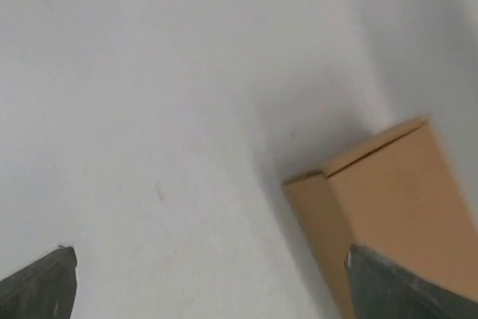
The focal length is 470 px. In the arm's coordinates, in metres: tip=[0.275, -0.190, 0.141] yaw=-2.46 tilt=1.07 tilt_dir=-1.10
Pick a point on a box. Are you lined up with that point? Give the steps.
Box: at (386, 196)
Where the gripper would land, going straight down: (128, 254)
Offset right in the picture ≈ 0.144 m
Offset up in the picture ≈ 0.033 m
Picture right, in the arm's axes = (cos(yaw), sin(yaw)) = (cos(-2.46), sin(-2.46)) = (-0.777, -0.630)
Picture up, in the arm's axes = (-sin(yaw), cos(yaw)) = (0.630, -0.777)
Move = offset right × picture right + offset up × picture up = 0.144 × (-0.777, -0.630) + 0.033 × (0.630, -0.777) = (-0.091, -0.116) m
New position = tip + move = (0.275, -0.190) + (-0.091, -0.116) = (0.184, -0.306) m
Distance to move = √((-0.091)² + (-0.116)²) = 0.147 m
Lined up (within 0.02 m)? 0.147 ≥ 0.02, so no
